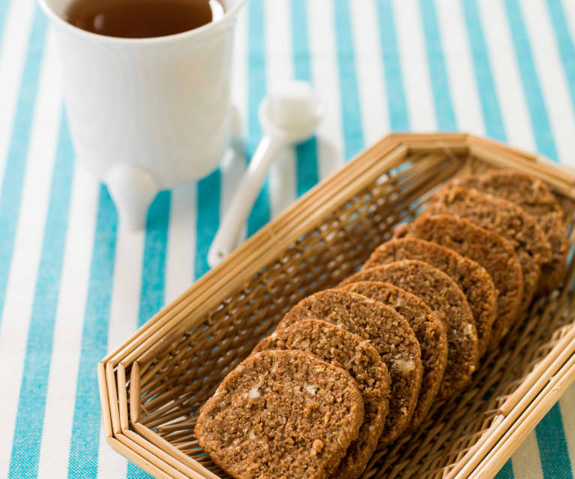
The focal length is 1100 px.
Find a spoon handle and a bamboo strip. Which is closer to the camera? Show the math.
Spoon handle: at (244, 199), depth ~ 47.2 cm
Bamboo strip: at (112, 399), depth ~ 38.0 cm
Depths: 38.0 < 47.2
Closer to the camera: bamboo strip
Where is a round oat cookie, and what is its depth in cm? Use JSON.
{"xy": [381, 339], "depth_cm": 38.7}
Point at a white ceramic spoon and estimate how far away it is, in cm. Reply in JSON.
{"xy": [278, 134], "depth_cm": 49.6}
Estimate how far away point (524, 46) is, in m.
0.563
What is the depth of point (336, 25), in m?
0.571
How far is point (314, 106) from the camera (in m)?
0.506
